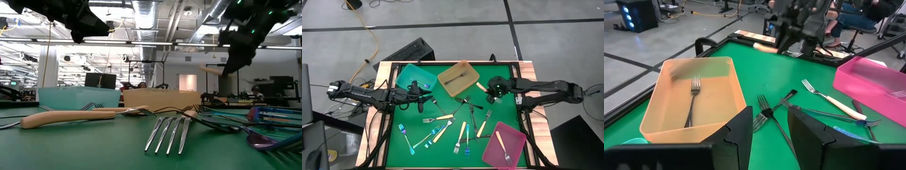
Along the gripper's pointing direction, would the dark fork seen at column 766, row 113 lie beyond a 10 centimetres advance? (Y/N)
Y.

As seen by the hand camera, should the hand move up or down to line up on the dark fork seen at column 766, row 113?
Down.

